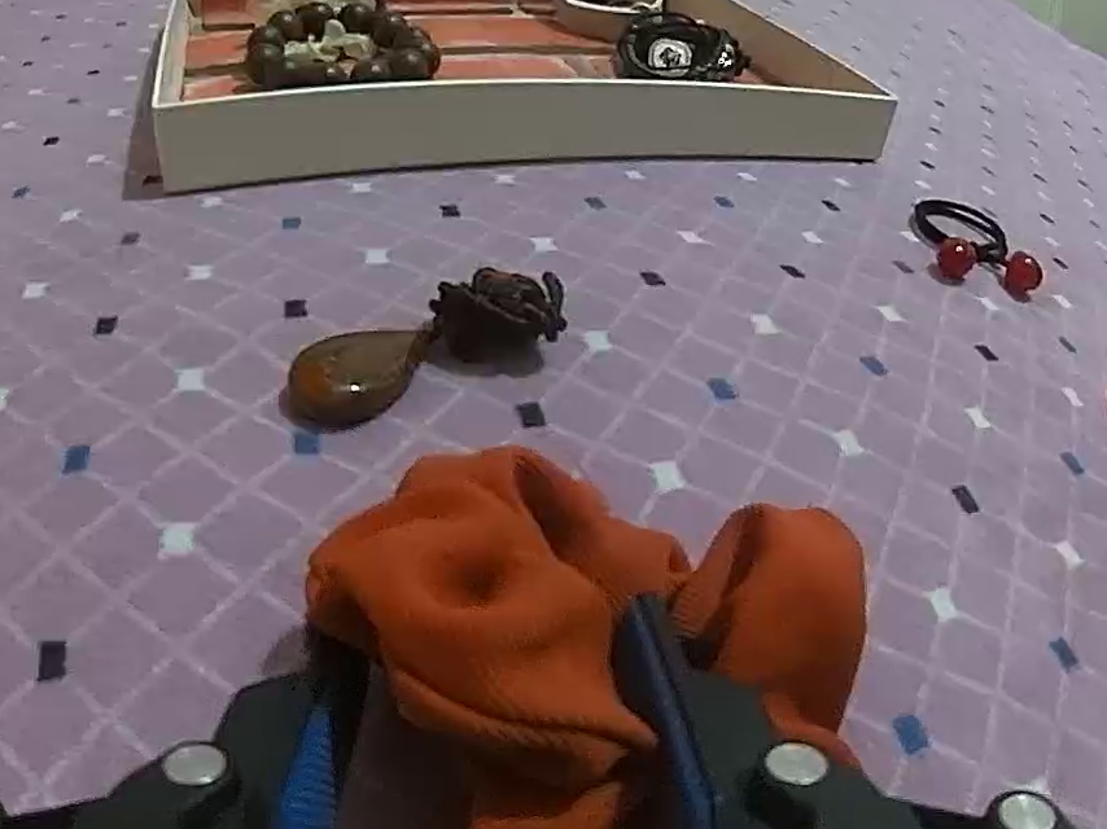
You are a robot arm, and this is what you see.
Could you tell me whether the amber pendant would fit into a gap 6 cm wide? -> yes
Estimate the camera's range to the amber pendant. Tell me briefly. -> 18.3 cm or so.
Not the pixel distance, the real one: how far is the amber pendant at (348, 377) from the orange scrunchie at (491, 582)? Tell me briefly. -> About 9.4 cm.
